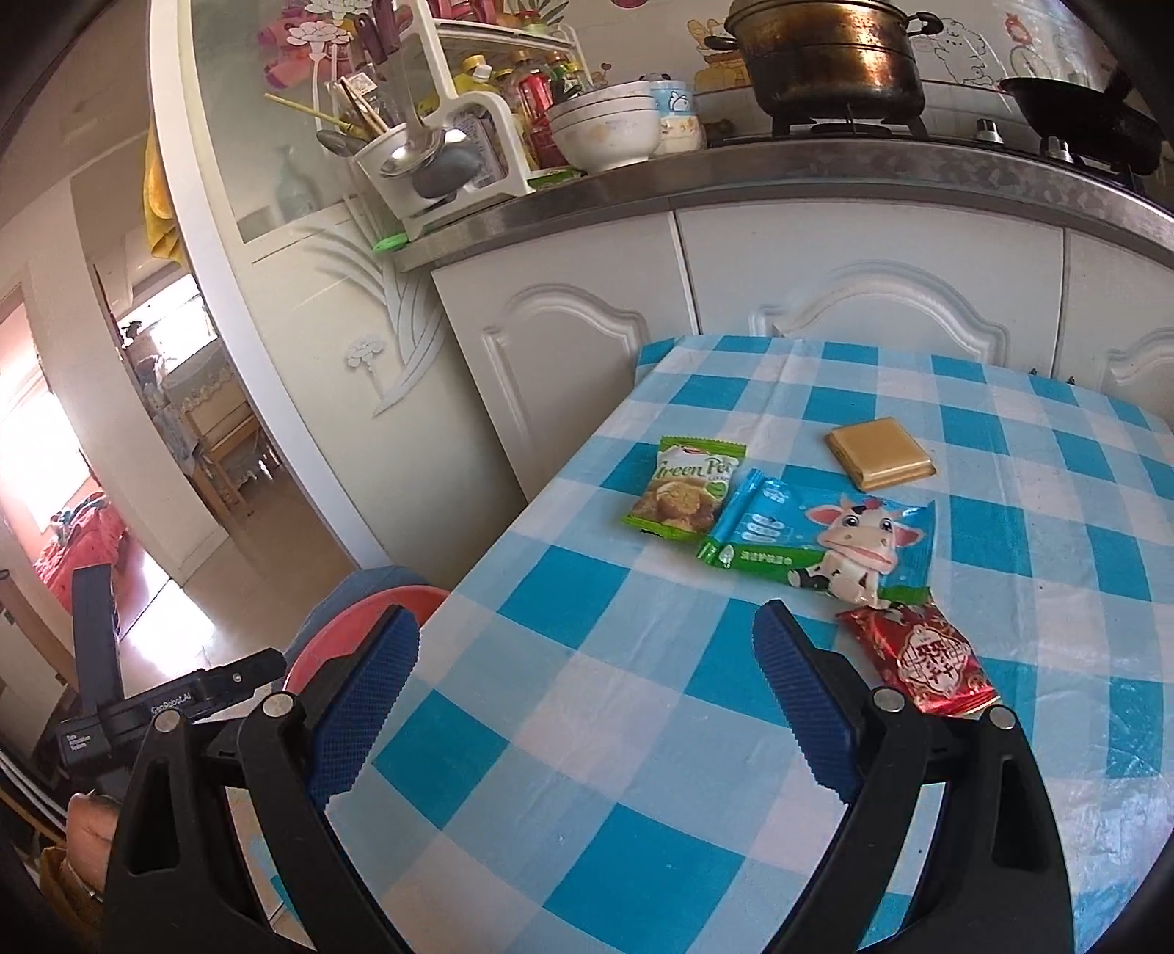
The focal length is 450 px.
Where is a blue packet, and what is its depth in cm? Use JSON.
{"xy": [858, 548], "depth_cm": 18.0}
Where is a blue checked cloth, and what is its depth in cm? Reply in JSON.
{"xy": [585, 773], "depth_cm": 15.9}
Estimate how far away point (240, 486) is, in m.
2.108
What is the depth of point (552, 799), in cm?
15.2
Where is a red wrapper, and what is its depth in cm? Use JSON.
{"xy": [923, 657], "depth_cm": 13.4}
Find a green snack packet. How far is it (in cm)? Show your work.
Position in the image: (687, 492)
Edges: (655, 470), (723, 501)
Apparent span = sqrt((723 - 655)^2 + (501 - 470)^2) = 75 px
True span: about 4.4 cm
Distance = focal length * true span / apparent span = 450 * 4.4 / 75 = 26.4 cm
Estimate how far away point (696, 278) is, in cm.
43.2
